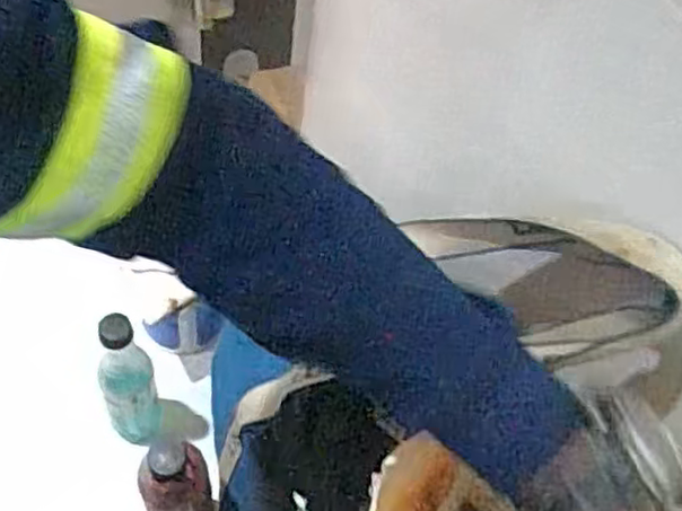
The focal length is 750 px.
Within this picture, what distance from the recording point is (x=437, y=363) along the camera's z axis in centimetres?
37.3

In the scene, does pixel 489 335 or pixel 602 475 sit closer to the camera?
pixel 602 475

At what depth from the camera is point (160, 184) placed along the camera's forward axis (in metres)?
0.340

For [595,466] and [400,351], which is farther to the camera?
[400,351]

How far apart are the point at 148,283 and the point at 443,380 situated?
0.462 meters

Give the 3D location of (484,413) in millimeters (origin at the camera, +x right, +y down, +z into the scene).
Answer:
(68, 75, 376)

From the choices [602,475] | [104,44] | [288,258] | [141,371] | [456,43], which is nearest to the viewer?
[104,44]

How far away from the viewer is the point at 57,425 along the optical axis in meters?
0.761

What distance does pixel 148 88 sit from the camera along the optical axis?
0.886 ft

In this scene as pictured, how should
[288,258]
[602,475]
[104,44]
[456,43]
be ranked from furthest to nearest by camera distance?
[456,43]
[288,258]
[602,475]
[104,44]

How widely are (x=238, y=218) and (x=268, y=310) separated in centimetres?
4.9

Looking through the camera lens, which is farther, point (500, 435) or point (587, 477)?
point (500, 435)

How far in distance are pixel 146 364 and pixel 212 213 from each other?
17.64 inches

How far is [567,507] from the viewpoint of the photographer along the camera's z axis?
1.016ft

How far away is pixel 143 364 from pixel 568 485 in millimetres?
531

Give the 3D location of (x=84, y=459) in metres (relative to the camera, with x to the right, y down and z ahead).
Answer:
(-0.265, 0.210, 0.770)

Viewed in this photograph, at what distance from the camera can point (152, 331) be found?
883mm

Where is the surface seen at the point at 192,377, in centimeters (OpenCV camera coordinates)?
(-17.9, 14.6, 90.4)

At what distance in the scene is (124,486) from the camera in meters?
0.783

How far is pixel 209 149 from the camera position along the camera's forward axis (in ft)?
1.096

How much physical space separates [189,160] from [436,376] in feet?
0.516

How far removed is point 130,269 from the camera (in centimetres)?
76.0

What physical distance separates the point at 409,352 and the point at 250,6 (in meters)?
0.593
